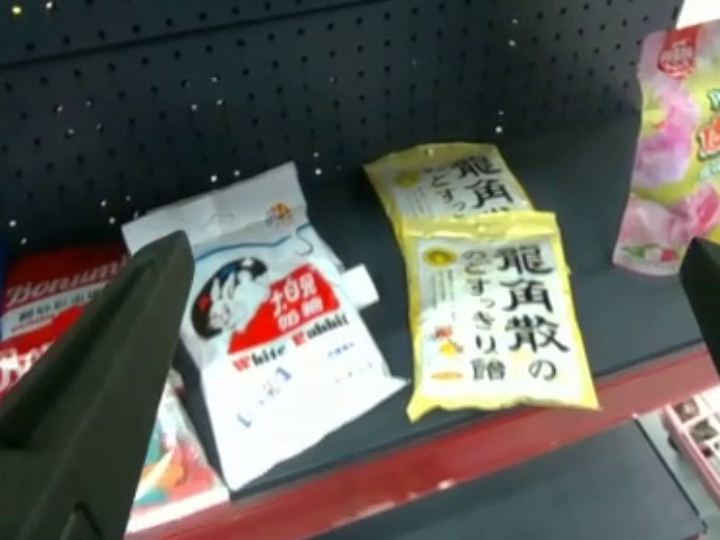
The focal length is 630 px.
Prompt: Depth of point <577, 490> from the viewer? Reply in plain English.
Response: The camera is 77.4 centimetres from point <577, 490>.

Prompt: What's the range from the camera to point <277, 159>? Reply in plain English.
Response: 57.8 centimetres, roughly.

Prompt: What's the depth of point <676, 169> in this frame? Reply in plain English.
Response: Somewhere near 45.1 centimetres.

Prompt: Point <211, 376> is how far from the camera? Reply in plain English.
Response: 42.9 centimetres from the camera.

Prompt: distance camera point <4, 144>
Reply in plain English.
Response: Approximately 49.3 centimetres.

